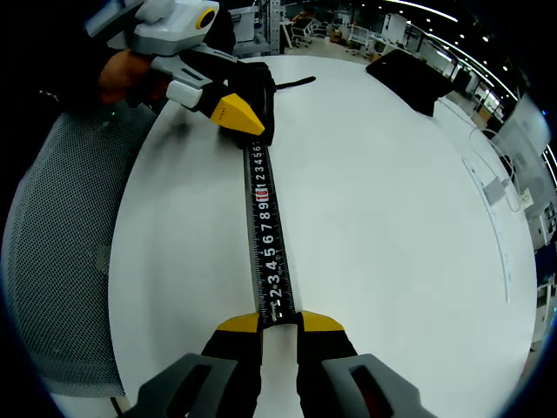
Is the point at (263, 112) more remote from the camera than the point at (263, 208)?

Yes

Is the point at (287, 359) more remote from the camera than the point at (196, 282)?

No

please estimate depth for the black numbered blade at (263, 219)
I need it in cm. A rough figure will do.

13

Distance of the point at (302, 254) from the lens? I need it in cm. A rough figure will do.

14

How far away does the point at (407, 306) sit from the point where this was shot? I need it in cm. A rough figure will do.

12

How far from the camera would you say the point at (373, 342) is? I need it in cm. A rough figure will do.

11

What is the distance between the point at (407, 306) and the black numbered blade at (263, 219), measured point to point? I need it in cm. A rough figure will do.

14

